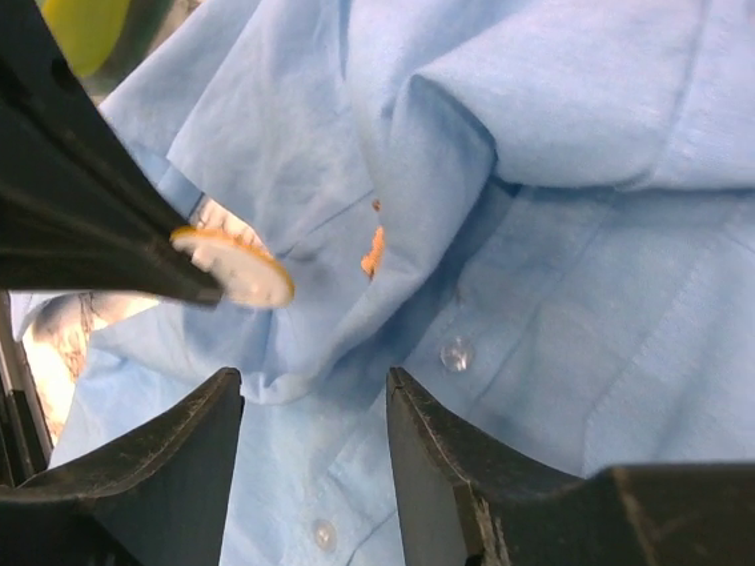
> Which way should the end effector shift to line up with the shirt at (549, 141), left or right?
right
> how far is the shirt in front of gripper along the direction its pointing
I need it in centimetres.
3.2 centimetres
